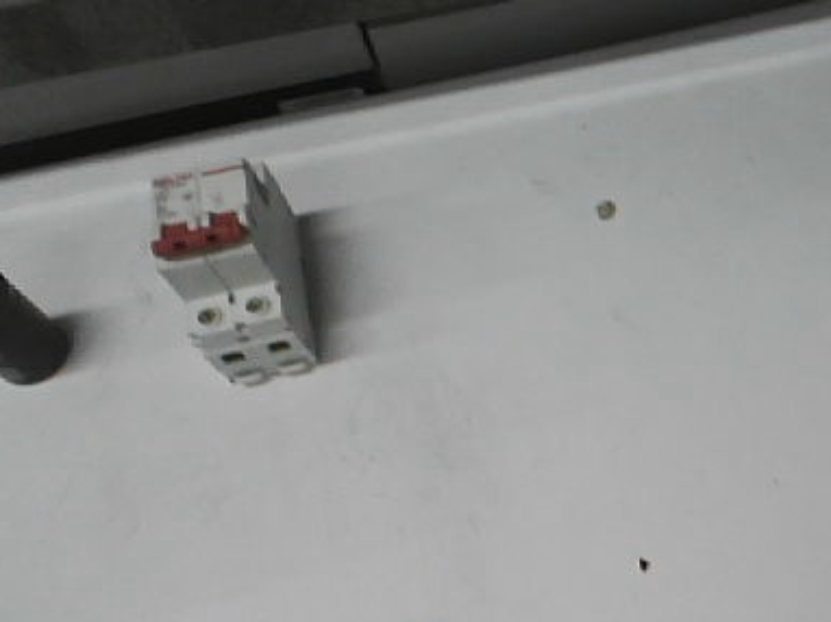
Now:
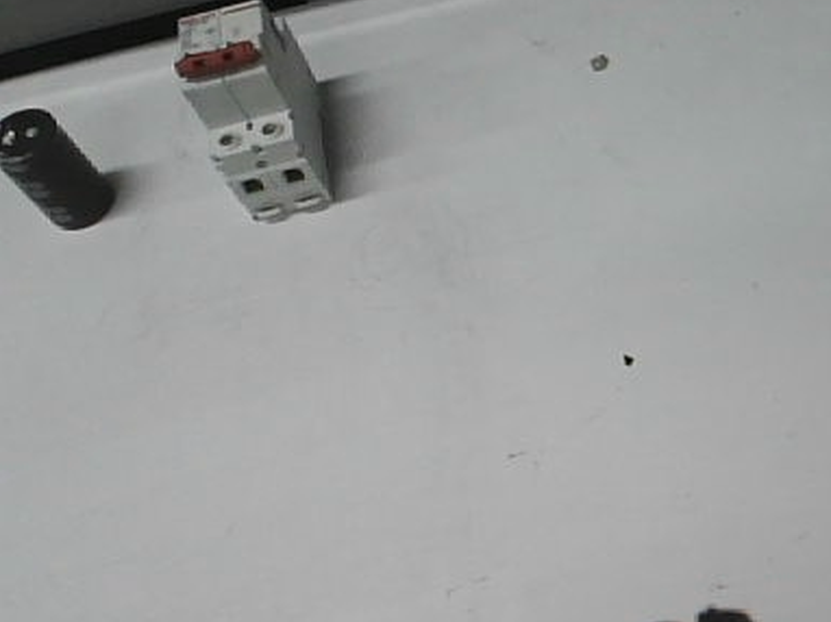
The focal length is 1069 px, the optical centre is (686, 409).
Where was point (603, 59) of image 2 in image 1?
[610, 206]
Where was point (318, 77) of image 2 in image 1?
[298, 211]
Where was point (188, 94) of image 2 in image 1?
[164, 272]
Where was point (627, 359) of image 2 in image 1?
[642, 564]
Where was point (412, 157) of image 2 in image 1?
[403, 312]
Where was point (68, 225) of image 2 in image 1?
[18, 380]
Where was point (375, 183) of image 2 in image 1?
[364, 342]
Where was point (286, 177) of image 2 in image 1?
[270, 348]
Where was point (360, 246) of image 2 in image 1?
[350, 417]
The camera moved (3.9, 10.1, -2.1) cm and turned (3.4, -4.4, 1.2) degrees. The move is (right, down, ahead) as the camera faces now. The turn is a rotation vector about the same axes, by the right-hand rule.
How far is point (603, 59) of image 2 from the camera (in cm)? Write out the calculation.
Same point in image 1: (610, 206)
Lens distortion: small
With the camera's turn undone = (610, 206) rotated by (-3.4, 4.4, -1.2) degrees = (689, 272)
Disparity in y = 272 - 59 = 213 px
Pixels from centre = 272 - 409 = -137 px
Depth = (focal length · move down - pixels from centre · move ahead) / disparity = (1069 · 10.1 - (-137) · (-2.1)) / 213 = (10796.9 - 287.7) / 213 = 10509.2 / 213 = 49.3 cm
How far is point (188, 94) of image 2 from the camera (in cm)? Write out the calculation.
Same point in image 1: (164, 272)
Lens distortion: small
With the camera's turn undone = (164, 272) rotated by (-3.4, 4.4, -1.2) degrees = (263, 349)
Disparity in y = 349 - 94 = 255 px
Pixels from centre = 349 - 409 = -60 px
Depth = (focal length · move down - pixels from centre · move ahead) / disparity = (1069 · 10.1 - (-60) · (-2.1)) / 255 = (10796.9 - 126) / 255 = 10670.9 / 255 = 41.8 cm
